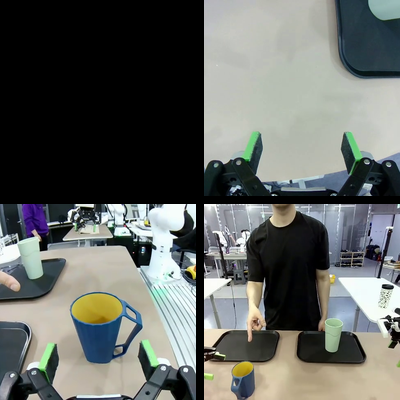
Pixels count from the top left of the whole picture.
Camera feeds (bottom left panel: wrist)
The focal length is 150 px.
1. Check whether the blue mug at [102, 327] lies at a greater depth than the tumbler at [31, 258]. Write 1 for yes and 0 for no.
0
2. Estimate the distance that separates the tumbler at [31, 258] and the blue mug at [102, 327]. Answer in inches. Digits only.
18
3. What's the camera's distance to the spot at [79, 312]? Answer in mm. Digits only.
230
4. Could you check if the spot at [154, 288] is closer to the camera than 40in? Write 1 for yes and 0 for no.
1
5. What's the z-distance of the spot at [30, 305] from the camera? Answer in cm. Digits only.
42
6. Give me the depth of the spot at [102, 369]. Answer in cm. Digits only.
25
